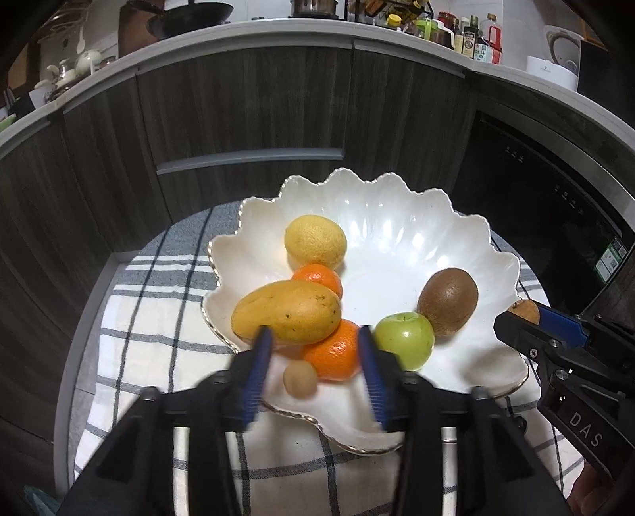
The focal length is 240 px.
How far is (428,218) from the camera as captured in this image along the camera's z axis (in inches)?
10.33

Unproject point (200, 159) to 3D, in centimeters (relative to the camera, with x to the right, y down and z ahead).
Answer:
(-33.6, -32.4, 61.1)

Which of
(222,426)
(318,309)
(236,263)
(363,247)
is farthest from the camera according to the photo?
(363,247)

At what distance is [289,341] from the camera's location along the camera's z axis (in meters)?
0.144

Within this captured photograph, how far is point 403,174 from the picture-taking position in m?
0.715

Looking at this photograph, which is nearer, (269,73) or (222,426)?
(222,426)

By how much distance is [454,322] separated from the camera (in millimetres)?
170

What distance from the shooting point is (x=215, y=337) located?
0.199 meters

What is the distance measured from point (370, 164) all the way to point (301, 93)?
0.984 ft

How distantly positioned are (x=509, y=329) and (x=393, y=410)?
3.93 inches

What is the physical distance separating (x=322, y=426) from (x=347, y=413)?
4.6 cm

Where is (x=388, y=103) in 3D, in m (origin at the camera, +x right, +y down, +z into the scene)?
(0.205, -0.460, 0.539)

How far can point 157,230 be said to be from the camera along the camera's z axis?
764 mm

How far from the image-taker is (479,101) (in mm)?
467

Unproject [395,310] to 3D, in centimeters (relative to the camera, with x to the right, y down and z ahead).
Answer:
(7.8, 4.0, 22.5)

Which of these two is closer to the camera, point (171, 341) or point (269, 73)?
point (171, 341)

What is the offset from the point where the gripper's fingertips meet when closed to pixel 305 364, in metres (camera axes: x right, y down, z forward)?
(-0.006, 0.025, 0.016)

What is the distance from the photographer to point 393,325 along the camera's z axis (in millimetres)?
159

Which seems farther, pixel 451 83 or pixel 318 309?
pixel 451 83

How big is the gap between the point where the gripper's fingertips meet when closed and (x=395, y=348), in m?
0.062

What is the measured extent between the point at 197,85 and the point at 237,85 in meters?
0.112

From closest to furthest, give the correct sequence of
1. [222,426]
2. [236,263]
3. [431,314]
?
[222,426] → [431,314] → [236,263]

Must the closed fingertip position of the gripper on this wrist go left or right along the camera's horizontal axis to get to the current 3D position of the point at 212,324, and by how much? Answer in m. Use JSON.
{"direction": "left", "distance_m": 0.062}

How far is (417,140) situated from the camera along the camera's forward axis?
625 mm

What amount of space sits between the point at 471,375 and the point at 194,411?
19.7cm

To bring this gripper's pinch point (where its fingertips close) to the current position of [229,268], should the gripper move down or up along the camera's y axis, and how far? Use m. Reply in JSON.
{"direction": "up", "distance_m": 0.036}

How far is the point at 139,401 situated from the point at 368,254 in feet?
0.824
